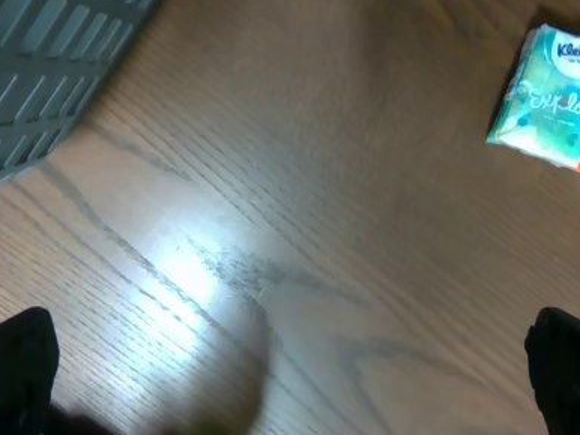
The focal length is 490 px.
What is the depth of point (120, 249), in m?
0.337
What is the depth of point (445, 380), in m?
0.339
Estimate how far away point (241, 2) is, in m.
0.314
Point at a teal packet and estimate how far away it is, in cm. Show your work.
Position in the image: (570, 68)
Opposite edges: (535, 155), (578, 36)
Apparent size = √((578 - 535)² + (155 - 36)²) = 127 px
Real size ≈ 7.3 cm
Distance from the camera = focal length × real size / apparent size = 490 × 7.3 / 127 = 28.2 cm
